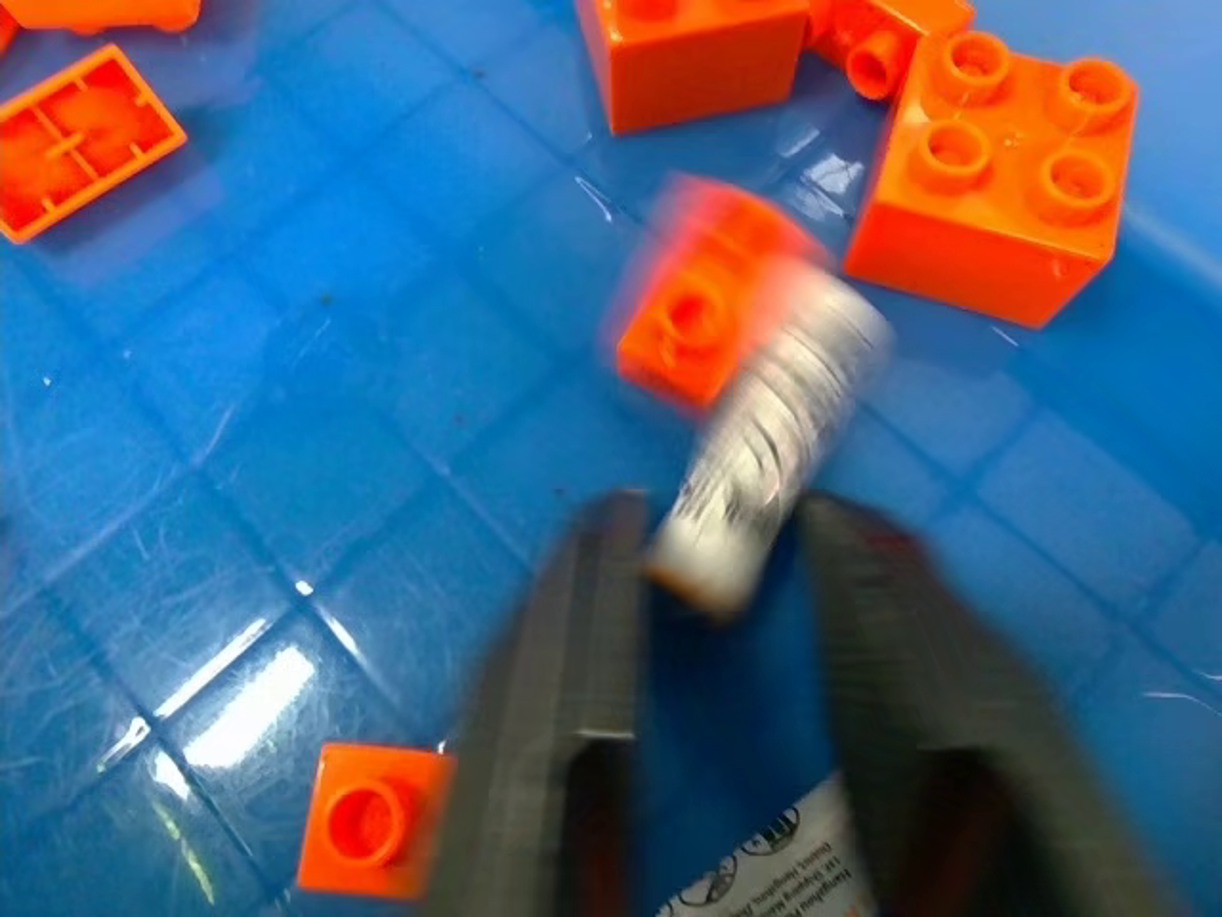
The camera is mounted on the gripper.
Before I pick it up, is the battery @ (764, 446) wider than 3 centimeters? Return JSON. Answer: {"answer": false}
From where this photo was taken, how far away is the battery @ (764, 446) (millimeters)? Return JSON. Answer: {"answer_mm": 102}
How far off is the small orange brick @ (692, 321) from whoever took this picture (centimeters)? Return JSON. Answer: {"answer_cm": 11.0}
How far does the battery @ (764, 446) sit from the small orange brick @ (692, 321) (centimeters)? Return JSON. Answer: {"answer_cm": 2.2}
